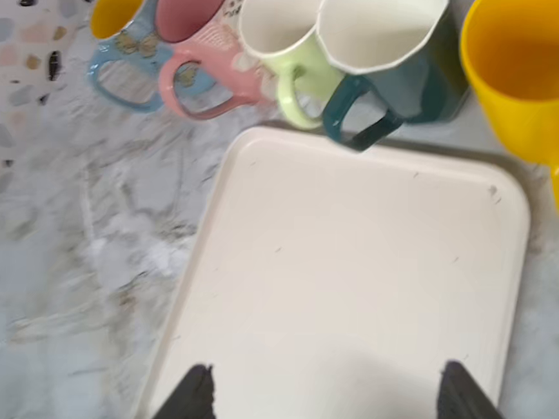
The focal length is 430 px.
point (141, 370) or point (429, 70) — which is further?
point (141, 370)

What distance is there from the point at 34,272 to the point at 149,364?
236mm

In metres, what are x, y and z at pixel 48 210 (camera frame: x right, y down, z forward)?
(-0.289, -0.005, 0.595)

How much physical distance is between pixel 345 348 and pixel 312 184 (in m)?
0.123

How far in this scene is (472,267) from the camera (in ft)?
0.925

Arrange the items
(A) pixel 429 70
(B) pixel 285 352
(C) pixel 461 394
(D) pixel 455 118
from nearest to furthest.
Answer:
(C) pixel 461 394
(A) pixel 429 70
(D) pixel 455 118
(B) pixel 285 352

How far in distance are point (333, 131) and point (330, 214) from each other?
106mm

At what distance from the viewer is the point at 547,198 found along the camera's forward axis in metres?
0.266

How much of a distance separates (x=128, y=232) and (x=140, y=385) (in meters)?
0.144

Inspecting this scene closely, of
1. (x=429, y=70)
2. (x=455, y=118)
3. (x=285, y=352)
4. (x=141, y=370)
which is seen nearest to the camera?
(x=429, y=70)

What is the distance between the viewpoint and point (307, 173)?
1.229 ft

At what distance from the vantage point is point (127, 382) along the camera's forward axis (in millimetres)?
442

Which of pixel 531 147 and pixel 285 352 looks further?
pixel 285 352

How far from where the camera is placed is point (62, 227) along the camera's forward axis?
0.568m

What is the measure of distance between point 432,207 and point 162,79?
226 mm

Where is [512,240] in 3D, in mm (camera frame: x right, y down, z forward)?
(150, 18, 271)

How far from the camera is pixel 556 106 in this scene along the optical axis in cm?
18.8

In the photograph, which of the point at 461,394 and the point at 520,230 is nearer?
the point at 461,394

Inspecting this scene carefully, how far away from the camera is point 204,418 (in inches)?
3.76

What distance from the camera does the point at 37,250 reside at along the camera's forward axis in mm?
584

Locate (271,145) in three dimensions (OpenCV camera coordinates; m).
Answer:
(-0.006, -0.058, 0.405)

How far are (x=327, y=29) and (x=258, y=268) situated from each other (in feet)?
0.654

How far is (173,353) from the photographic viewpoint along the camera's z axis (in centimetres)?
41.3
